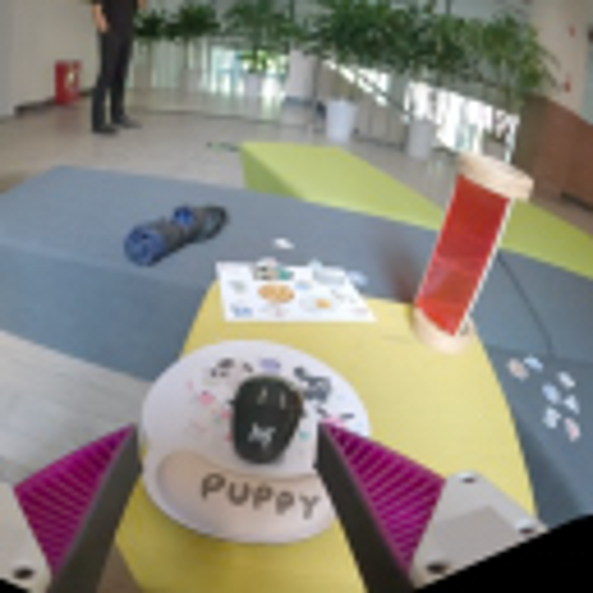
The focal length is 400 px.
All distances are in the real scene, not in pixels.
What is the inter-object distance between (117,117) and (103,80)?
501 millimetres

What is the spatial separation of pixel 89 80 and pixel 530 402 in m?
6.35

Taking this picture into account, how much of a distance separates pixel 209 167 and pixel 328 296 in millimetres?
2227

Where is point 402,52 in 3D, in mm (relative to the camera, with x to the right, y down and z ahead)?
(1153, -2328, 3333)

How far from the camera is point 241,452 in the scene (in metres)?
0.33

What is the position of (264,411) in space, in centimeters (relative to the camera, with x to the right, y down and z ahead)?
(-2.5, 9.7, 33.2)

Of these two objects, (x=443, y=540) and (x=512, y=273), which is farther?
(x=512, y=273)

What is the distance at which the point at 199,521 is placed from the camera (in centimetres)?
26.8

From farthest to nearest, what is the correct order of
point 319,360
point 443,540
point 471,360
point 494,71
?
point 494,71 → point 471,360 → point 319,360 → point 443,540

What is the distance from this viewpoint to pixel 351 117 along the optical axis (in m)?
3.69

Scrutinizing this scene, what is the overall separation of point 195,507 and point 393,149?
436.2cm

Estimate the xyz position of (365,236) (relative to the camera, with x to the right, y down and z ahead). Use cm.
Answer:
(16.0, -13.3, 90.5)

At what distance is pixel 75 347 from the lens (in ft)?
2.84

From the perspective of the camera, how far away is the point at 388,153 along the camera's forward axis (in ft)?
12.71

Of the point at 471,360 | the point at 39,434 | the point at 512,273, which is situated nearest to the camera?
the point at 471,360

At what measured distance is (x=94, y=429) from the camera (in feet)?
2.51

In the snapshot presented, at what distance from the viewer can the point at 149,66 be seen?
5333 millimetres

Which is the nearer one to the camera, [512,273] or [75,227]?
[75,227]

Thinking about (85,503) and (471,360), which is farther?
(471,360)

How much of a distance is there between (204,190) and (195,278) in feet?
1.37

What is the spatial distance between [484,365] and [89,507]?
0.55 m

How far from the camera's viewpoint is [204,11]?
4978 mm

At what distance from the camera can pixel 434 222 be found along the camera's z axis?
1.07 metres
